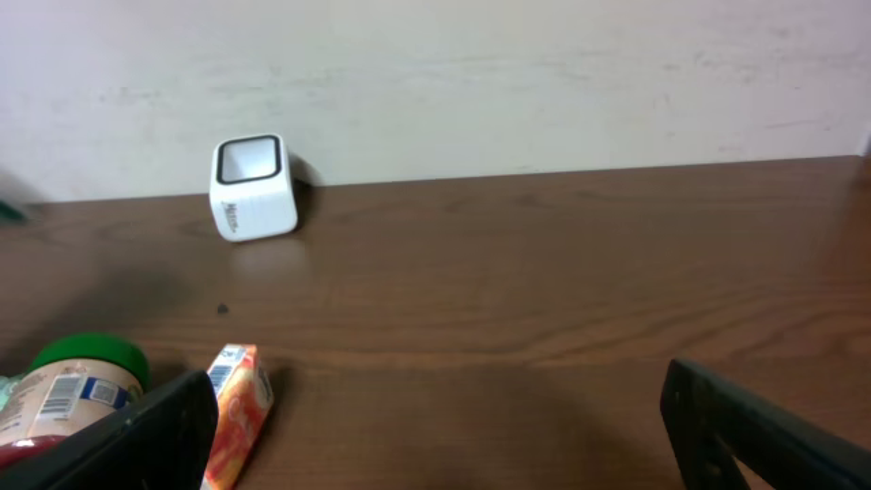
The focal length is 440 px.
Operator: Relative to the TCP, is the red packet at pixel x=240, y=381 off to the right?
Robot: No.
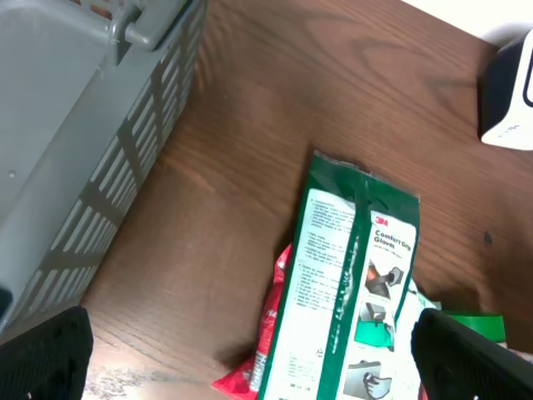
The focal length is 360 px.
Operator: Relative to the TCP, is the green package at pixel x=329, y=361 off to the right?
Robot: Yes.
